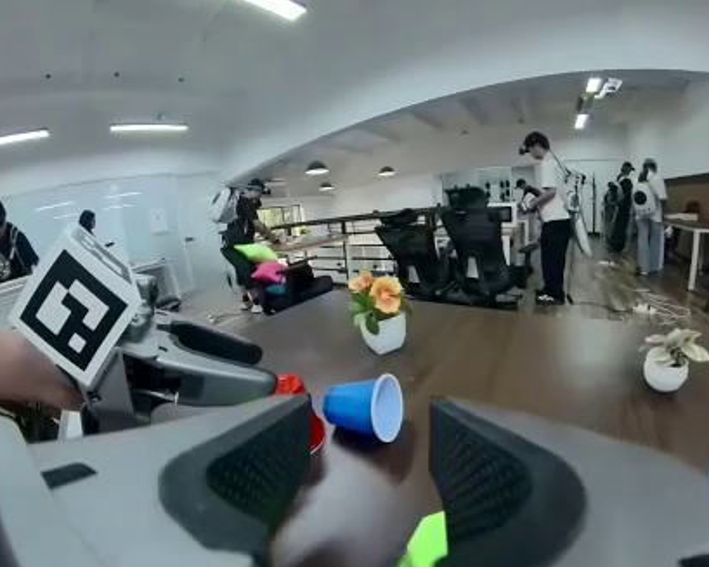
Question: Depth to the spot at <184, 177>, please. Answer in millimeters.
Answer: It's about 4593 millimeters away.

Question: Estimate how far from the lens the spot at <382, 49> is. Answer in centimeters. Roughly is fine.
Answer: Somewhere near 235 centimeters.

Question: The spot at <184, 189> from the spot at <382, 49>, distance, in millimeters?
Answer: Around 4444 millimeters.

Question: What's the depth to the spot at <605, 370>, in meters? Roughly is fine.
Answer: Looks like 0.28 meters.

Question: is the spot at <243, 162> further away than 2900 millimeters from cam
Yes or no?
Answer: yes

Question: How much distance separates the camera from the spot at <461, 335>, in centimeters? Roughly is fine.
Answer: Around 48 centimeters.

